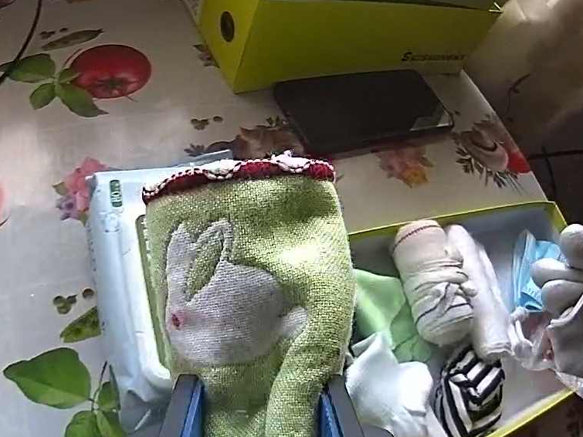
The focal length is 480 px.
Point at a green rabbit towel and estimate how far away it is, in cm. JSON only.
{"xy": [251, 268], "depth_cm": 11.7}
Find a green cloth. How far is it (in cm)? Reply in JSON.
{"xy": [384, 309], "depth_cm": 29.9}
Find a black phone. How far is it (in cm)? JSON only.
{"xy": [341, 114], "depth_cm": 37.5}
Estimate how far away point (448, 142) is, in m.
0.408
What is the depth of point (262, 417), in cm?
11.7
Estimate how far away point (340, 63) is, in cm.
38.3
